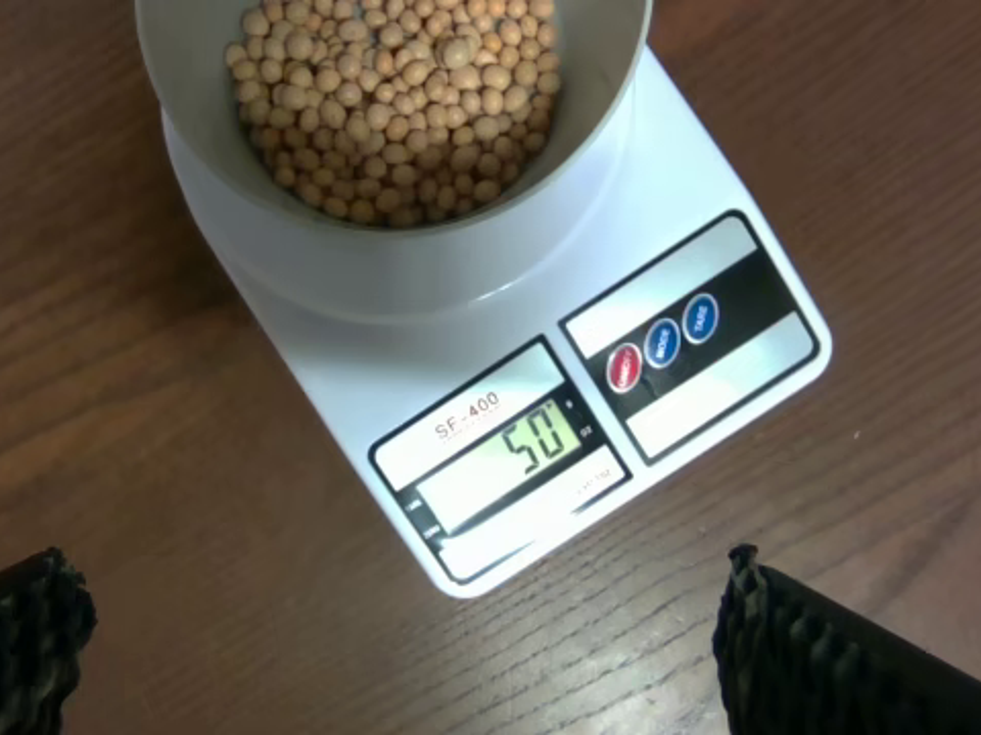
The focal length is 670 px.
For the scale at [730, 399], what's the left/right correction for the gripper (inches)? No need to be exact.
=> Probably 4 inches to the right.
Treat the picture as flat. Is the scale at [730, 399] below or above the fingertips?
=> The scale at [730, 399] appears above the fingertips in the picture.
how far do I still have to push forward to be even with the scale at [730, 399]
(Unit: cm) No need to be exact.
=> About 12 centimeters, forward only.
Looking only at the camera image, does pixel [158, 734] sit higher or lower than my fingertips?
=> In the camera image, pixel [158, 734] appears lower than the fingertips.
